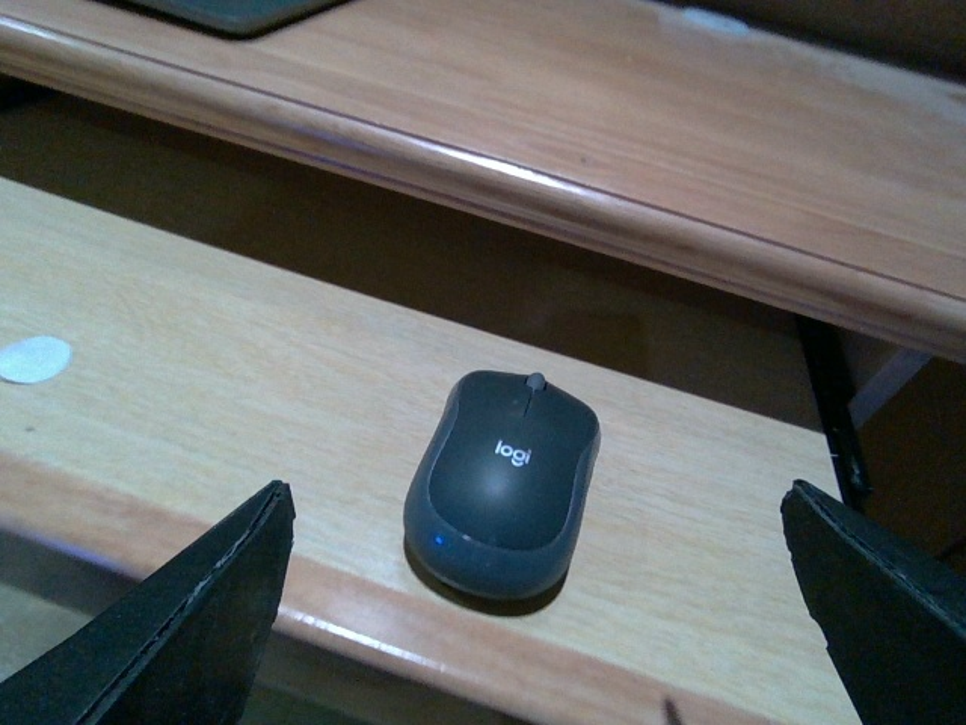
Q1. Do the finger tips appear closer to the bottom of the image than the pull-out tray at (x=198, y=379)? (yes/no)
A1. yes

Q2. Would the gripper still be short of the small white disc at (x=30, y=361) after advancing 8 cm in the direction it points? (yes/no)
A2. yes

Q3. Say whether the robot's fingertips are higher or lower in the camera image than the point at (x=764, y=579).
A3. higher

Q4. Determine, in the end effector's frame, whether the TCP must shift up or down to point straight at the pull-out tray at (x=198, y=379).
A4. down

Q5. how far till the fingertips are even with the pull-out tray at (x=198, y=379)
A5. 12.4 cm

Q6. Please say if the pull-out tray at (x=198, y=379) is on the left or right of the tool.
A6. left

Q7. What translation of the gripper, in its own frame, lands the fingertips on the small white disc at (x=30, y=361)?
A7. 17.9 cm left, 4.0 cm down, 11.9 cm forward

